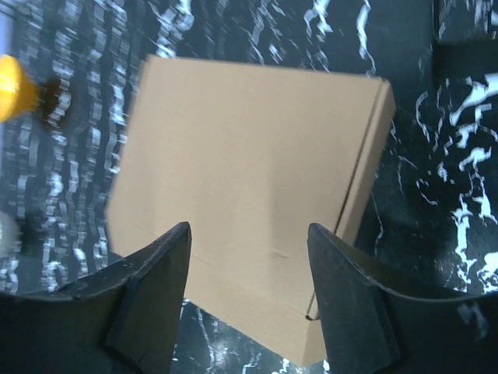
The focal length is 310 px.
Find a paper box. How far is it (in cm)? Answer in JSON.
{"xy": [251, 153], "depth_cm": 25.8}
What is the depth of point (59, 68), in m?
0.555
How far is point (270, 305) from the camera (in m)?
0.244
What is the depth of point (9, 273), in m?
0.587
